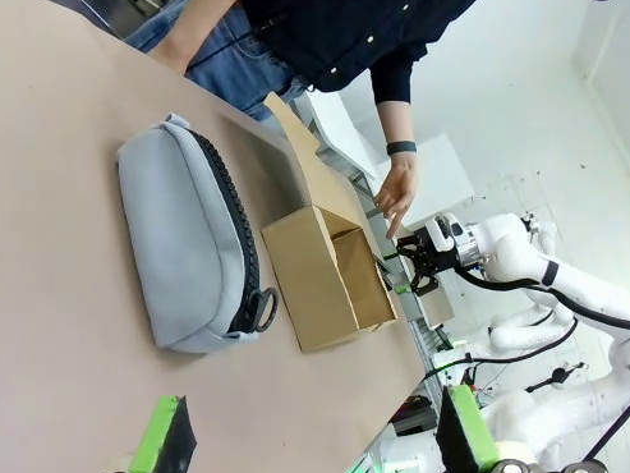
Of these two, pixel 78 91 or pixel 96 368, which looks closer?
pixel 96 368

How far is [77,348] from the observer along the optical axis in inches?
11.37

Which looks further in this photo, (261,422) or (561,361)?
(561,361)

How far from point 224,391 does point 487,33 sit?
2.821m

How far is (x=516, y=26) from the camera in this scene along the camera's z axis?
8.433 ft

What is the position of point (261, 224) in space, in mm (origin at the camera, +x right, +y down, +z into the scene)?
(-76, -18, 658)

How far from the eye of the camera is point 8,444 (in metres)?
0.207

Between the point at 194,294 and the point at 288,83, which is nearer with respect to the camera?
the point at 194,294

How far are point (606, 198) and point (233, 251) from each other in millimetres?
3586

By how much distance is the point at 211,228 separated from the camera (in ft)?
1.253

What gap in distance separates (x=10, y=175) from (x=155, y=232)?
13.3 centimetres

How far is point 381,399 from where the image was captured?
31.71 inches

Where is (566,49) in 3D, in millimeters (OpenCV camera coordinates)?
(1927, -1430, 2968)

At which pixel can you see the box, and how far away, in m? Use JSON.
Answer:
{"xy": [320, 278], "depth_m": 0.606}

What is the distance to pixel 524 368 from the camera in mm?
3283

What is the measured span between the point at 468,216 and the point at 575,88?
139.6 cm

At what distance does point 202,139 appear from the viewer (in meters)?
0.418

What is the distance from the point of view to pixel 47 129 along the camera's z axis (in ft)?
1.132
